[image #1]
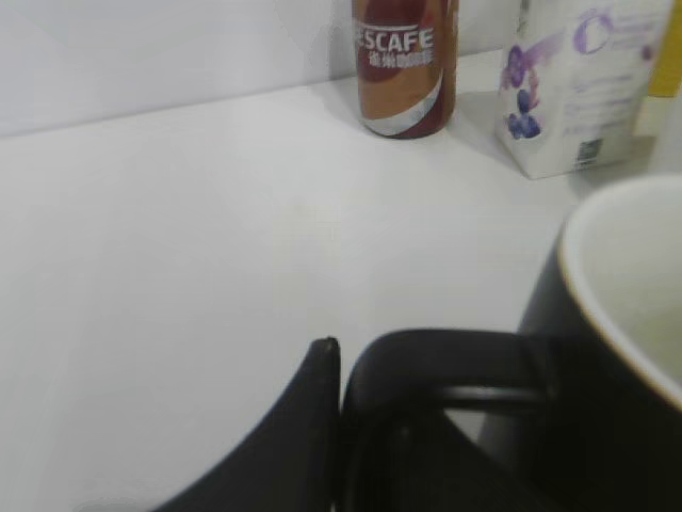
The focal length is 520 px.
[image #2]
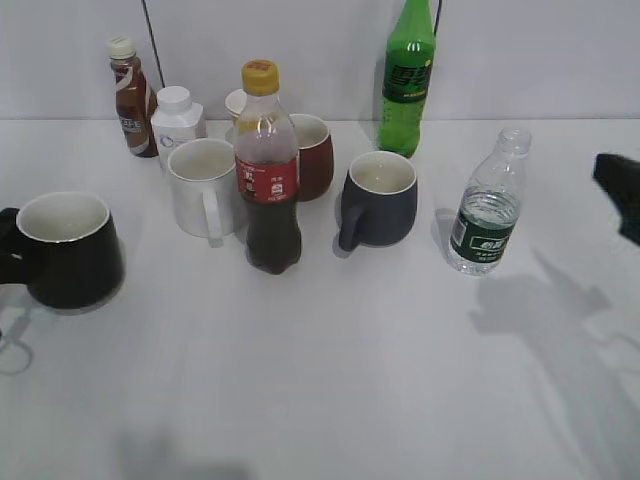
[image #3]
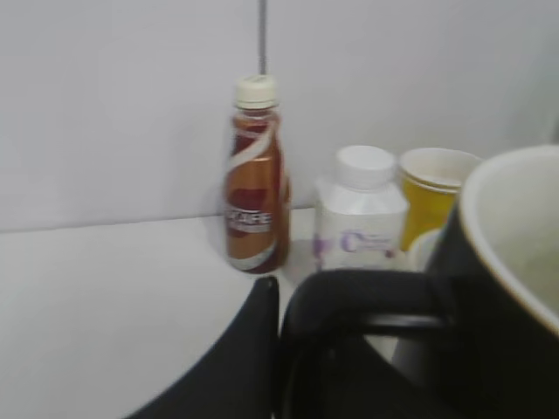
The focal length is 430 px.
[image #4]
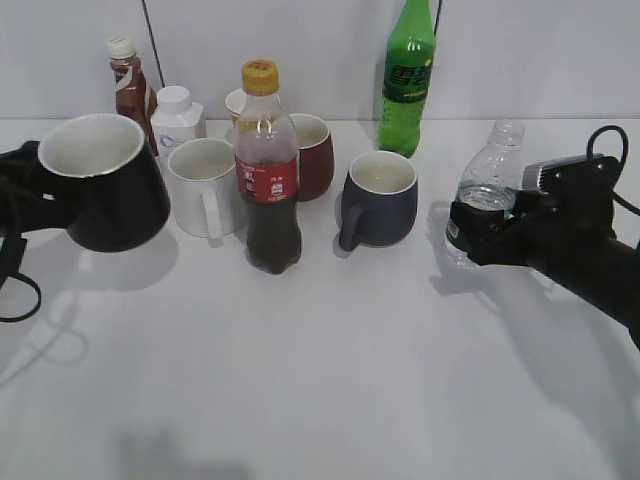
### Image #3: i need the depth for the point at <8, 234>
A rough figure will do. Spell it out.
Forty-one centimetres

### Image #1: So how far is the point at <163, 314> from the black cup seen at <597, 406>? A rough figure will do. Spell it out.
Eighteen centimetres

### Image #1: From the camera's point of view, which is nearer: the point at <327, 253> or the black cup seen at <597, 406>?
The black cup seen at <597, 406>

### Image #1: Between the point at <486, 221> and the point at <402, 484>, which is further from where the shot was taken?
The point at <486, 221>

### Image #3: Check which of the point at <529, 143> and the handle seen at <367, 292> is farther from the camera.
The point at <529, 143>

